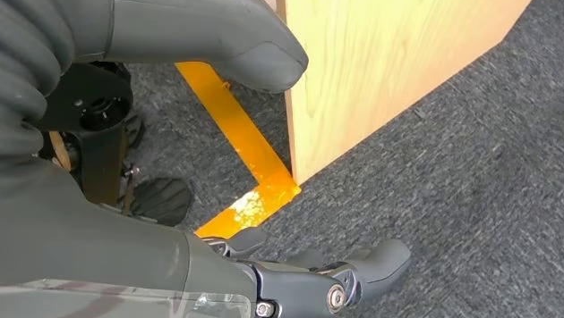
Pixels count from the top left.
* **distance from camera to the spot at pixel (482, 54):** 84cm
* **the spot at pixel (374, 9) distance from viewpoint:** 39cm
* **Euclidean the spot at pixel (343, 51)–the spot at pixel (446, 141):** 45cm
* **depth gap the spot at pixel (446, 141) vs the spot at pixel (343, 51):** 35cm
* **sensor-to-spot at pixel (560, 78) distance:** 82cm
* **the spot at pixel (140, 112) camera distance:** 83cm
